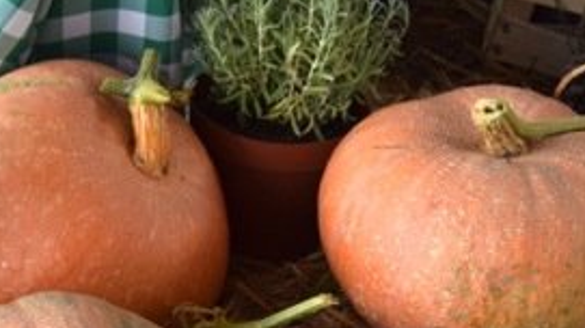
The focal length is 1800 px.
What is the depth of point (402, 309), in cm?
156.4
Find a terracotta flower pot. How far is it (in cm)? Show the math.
Pixel: (264, 184)
Endpoints: (201, 83), (307, 253)
Span in pixels = √((307 - 201)² + (253 - 83)²) = 200 px
Actual span ≈ 19.0 cm
Distance = focal length · actual span / span in pixels = 1800 · 19.0 / 200 = 171.0 cm
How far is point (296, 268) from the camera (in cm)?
176.3
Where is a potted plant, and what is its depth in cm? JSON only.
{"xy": [286, 80], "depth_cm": 165.0}
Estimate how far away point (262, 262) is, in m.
1.808
